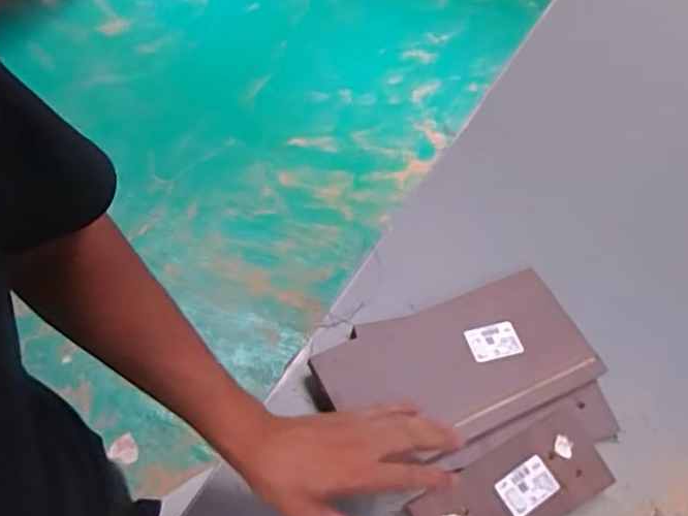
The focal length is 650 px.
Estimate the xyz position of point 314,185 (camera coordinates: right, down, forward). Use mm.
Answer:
(-94, -223, 2021)

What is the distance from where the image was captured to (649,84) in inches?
64.92

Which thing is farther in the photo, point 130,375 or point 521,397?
point 521,397

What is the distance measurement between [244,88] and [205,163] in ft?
1.108

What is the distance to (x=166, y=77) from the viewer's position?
2.165 meters

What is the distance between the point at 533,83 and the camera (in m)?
1.834

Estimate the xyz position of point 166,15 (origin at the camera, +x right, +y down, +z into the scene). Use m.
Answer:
(-0.644, -0.874, 2.383)

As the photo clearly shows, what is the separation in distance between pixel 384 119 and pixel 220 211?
0.670m

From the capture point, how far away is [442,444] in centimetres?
59.1

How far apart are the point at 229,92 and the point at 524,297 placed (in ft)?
5.394

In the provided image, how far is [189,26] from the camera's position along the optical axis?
240.9cm

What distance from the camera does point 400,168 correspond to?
210.1 cm

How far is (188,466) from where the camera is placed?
152.0 cm

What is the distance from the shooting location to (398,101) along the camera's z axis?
90.15 inches

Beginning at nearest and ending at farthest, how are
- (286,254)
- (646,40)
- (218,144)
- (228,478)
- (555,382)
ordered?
(228,478), (555,382), (646,40), (286,254), (218,144)

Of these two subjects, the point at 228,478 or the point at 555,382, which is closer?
the point at 228,478

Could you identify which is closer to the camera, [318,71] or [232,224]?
[232,224]

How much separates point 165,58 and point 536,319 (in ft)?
6.094

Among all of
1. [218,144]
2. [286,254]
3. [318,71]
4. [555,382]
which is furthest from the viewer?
[318,71]

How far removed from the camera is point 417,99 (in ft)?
7.548

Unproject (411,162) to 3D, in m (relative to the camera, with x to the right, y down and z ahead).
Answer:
(0.213, -0.304, 2.118)

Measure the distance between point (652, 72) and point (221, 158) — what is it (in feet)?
4.008

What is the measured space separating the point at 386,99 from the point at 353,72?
8.33 inches
